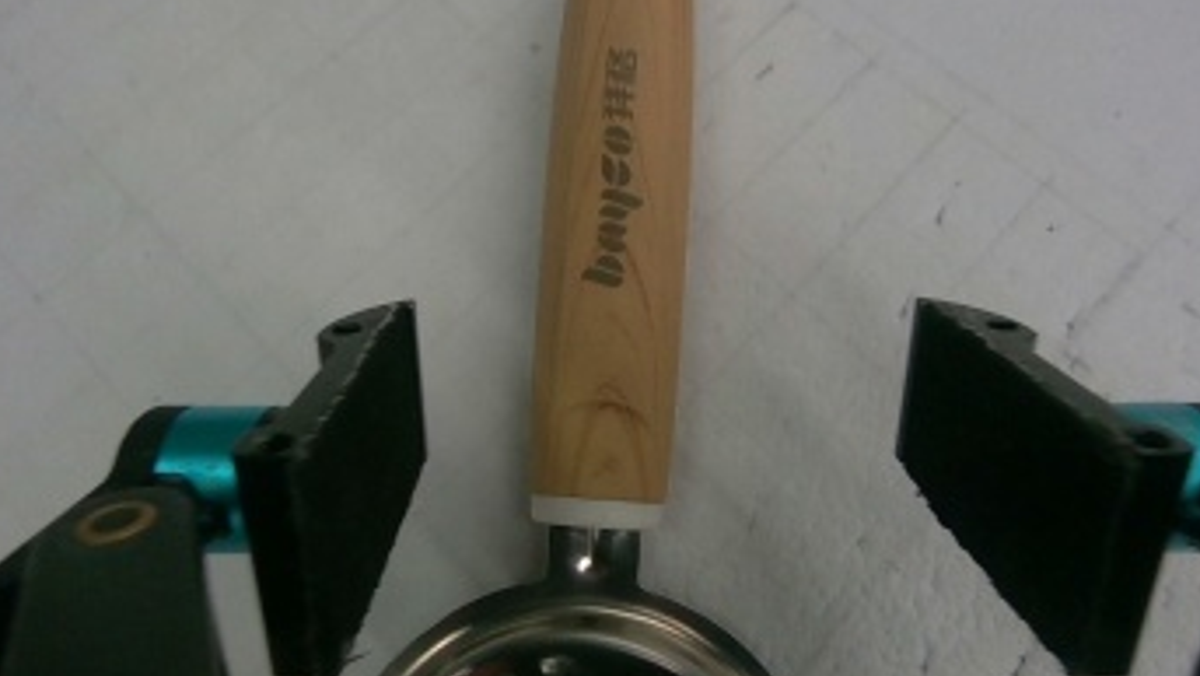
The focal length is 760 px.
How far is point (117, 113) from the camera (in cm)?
14.7
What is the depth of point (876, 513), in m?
0.122
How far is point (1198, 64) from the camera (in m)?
0.144
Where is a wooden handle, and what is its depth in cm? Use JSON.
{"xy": [624, 89], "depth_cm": 12.0}
